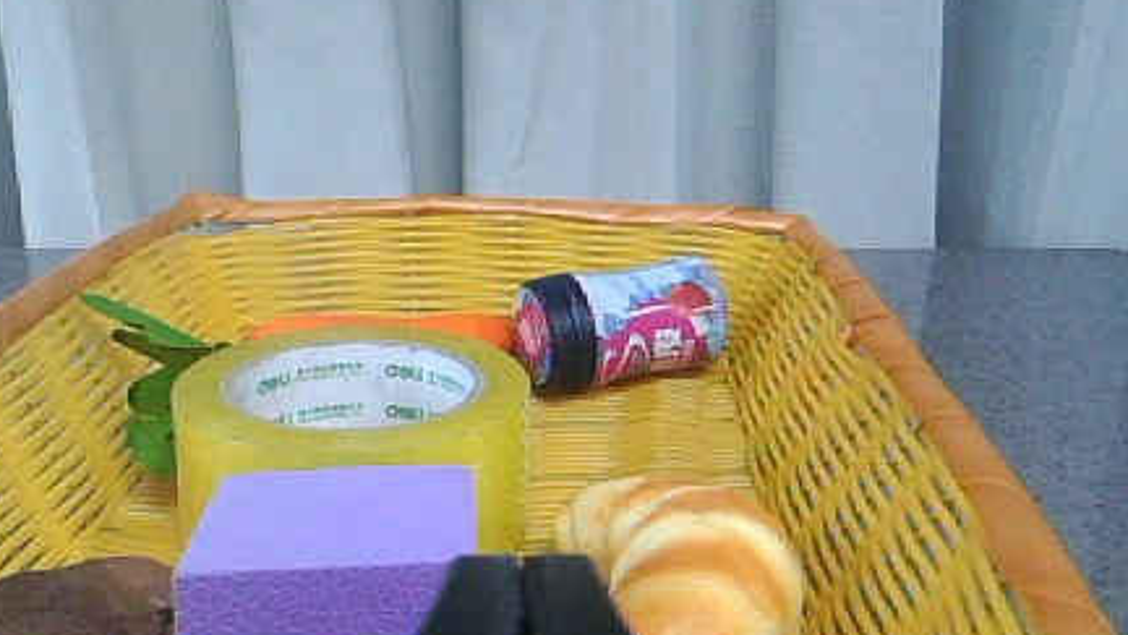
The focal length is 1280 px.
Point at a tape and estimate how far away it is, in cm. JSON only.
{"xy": [343, 393], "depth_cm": 43.0}
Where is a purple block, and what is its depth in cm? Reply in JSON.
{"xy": [319, 557], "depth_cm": 25.3}
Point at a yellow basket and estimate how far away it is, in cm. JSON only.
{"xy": [956, 633], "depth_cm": 26.8}
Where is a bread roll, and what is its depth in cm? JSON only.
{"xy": [695, 563], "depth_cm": 30.5}
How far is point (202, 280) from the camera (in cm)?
53.2
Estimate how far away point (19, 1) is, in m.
0.691
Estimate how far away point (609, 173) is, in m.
0.712
